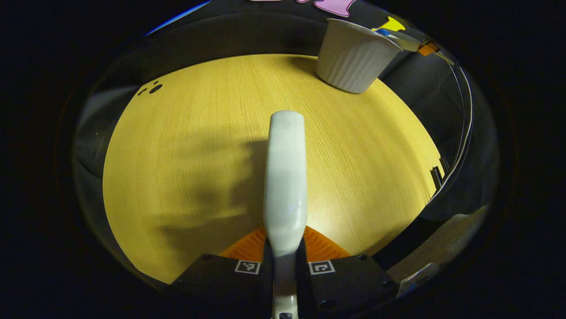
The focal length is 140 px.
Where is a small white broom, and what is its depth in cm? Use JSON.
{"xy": [285, 177], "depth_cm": 10.5}
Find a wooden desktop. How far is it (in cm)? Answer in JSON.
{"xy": [190, 146], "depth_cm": 18.4}
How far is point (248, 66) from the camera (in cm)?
29.2
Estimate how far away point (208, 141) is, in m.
0.19
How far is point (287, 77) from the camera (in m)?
0.29
